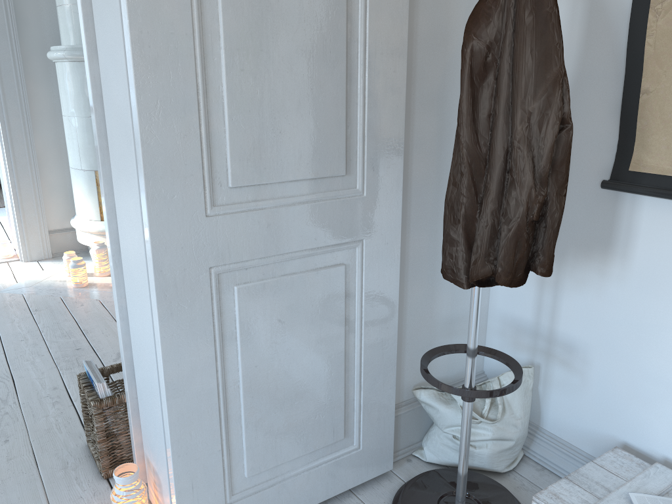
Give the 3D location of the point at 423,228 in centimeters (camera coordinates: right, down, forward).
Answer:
(26, -10, 172)

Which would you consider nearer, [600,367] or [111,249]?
[111,249]

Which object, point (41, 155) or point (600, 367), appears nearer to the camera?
point (600, 367)

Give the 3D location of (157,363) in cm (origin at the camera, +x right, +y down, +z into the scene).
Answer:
(-39, 22, 129)

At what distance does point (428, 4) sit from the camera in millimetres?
1524

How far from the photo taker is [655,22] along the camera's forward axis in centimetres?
135

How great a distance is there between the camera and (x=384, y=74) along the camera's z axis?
4.58 ft

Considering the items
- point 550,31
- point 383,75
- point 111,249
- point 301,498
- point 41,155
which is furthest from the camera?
point 41,155

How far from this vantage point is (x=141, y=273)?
132 centimetres

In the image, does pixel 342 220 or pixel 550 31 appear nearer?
pixel 550 31

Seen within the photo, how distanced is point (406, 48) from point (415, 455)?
1.23 metres

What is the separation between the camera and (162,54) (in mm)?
1100

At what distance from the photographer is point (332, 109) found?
134 centimetres

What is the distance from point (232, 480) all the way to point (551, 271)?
0.92 m

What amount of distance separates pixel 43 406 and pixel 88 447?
1.26 feet

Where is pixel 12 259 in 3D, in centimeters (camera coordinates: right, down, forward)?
(-217, -2, 389)

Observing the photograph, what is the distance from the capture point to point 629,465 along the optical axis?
151cm

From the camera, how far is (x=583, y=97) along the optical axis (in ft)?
5.14

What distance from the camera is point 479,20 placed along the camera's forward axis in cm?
113

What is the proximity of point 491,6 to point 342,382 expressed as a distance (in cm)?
98

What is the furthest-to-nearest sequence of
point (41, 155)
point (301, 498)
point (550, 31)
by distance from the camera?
point (41, 155), point (301, 498), point (550, 31)

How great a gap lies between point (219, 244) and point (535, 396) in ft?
3.89

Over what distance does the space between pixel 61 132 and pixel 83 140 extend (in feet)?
1.57
